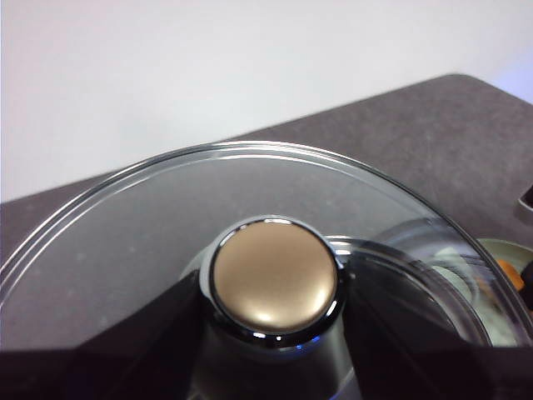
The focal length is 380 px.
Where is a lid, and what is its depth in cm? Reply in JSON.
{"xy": [125, 243], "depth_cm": 18.1}
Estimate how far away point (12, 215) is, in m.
0.690
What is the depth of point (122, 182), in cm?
18.8
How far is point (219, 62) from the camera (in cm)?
69.7
